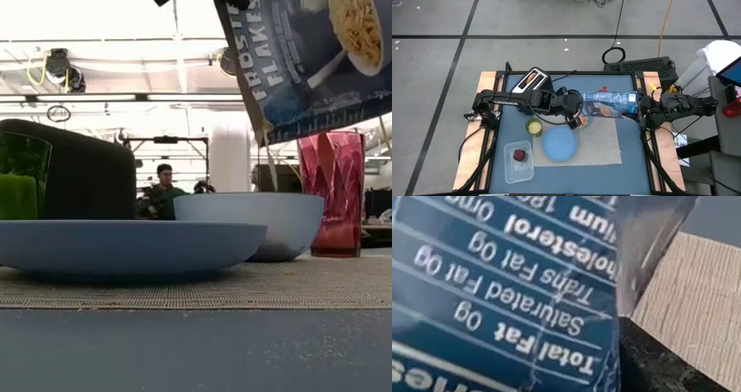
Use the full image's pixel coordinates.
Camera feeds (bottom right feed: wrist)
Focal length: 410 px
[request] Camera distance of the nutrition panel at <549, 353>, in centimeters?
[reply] 7.0
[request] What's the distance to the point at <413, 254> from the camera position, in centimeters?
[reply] 6.5
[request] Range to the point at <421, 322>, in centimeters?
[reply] 6.6
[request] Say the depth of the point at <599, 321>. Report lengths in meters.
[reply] 0.072
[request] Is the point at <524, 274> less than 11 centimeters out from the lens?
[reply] yep
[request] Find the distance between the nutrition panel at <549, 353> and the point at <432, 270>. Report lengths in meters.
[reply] 0.024
